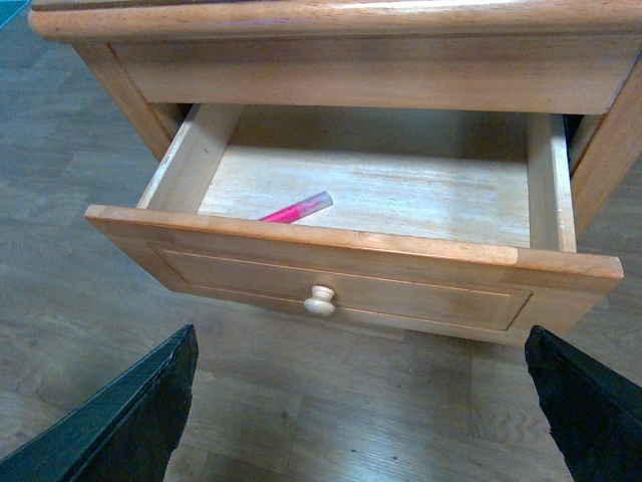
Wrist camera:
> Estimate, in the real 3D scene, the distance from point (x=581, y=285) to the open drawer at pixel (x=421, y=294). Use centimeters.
9.8
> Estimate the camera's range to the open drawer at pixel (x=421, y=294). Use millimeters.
286
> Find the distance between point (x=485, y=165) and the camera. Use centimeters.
39.6
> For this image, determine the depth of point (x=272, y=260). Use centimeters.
29.4
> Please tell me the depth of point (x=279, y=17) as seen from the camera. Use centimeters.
25.3
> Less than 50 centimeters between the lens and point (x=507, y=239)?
yes
